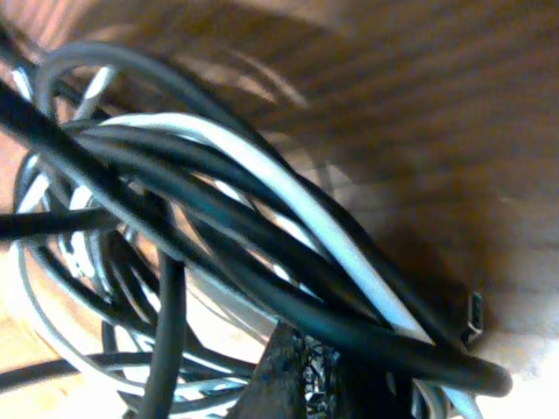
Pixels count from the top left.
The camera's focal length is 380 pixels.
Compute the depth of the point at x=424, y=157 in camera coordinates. Approx. 5.5 cm
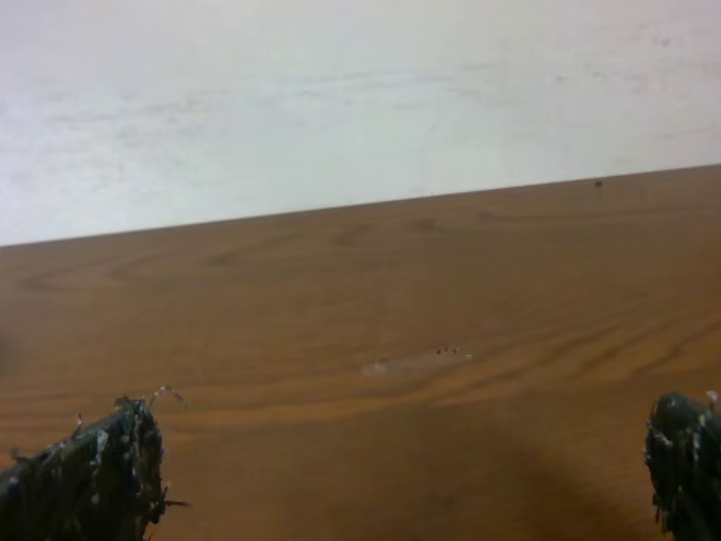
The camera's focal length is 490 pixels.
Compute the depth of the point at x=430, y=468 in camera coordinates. Approx. 27.6 cm
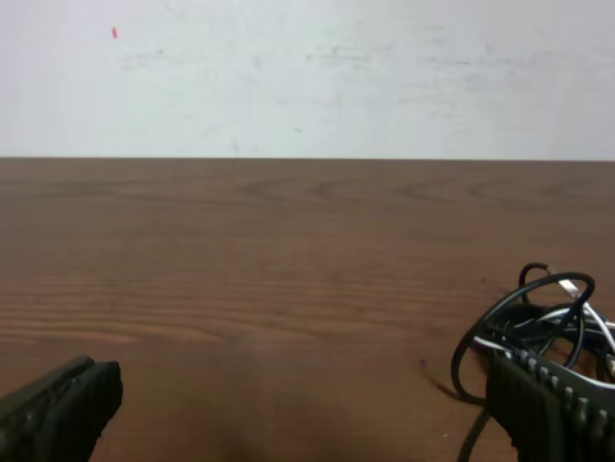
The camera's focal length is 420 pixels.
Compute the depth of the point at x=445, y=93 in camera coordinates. Approx. 56.8 cm
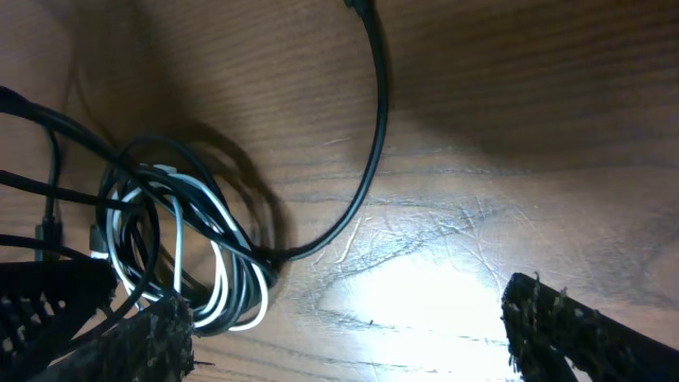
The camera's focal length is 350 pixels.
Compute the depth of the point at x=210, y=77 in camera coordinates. Approx. 18.5 cm
